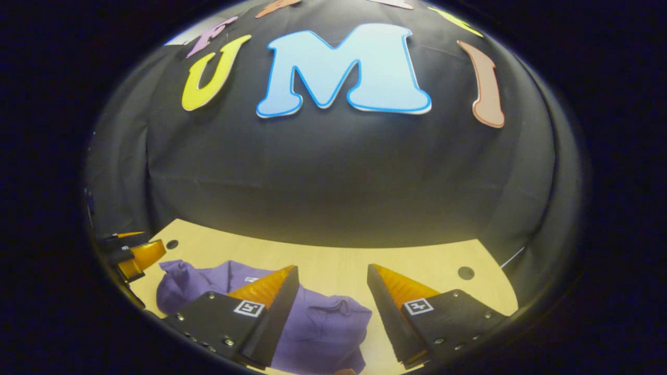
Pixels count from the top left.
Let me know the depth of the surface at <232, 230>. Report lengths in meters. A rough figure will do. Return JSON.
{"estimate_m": 0.46}
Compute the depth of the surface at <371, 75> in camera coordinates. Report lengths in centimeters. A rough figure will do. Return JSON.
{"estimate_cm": 24}
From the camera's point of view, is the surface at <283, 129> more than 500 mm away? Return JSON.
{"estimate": false}
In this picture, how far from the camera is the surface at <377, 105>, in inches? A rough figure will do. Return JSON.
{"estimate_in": 10}
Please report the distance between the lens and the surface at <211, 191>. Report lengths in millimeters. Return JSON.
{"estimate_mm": 417}
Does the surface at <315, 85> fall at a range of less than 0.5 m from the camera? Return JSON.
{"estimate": true}
